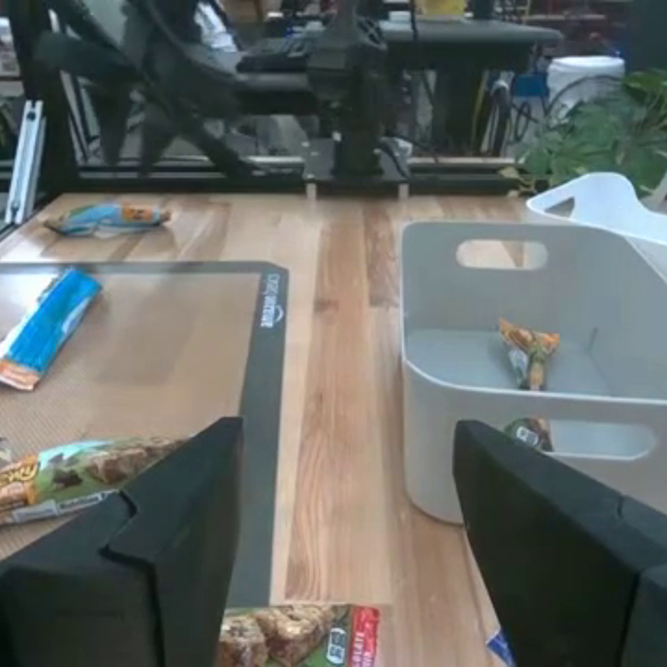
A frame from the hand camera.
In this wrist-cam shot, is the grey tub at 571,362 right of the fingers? Yes.
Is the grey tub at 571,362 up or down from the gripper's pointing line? Down.
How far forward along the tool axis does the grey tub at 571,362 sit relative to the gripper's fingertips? 26.9 centimetres.
